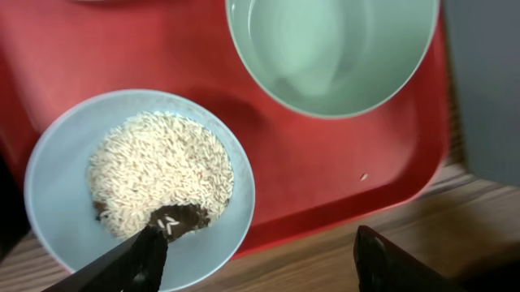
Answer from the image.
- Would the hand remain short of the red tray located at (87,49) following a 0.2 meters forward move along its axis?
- No.
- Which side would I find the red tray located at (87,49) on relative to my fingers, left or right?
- Left.
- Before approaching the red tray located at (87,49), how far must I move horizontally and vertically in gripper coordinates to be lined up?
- 0.110 meters to the left; 0.055 meters up.
